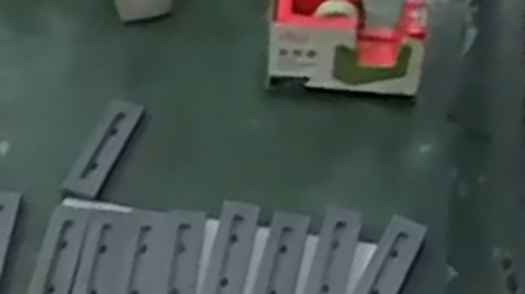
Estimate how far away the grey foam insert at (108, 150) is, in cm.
85.2
